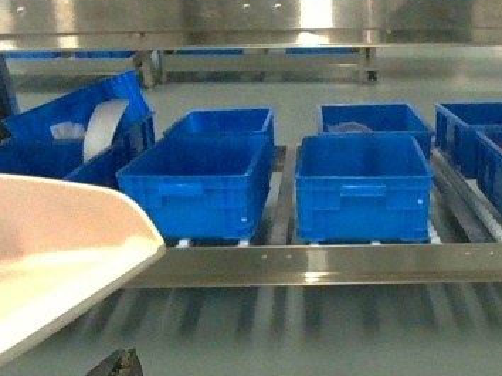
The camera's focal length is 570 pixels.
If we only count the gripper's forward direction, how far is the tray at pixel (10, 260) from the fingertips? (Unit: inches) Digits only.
6.8

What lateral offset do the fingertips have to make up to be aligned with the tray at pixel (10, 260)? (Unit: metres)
left: 0.171

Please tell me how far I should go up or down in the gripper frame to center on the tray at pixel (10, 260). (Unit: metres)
down: 0.088

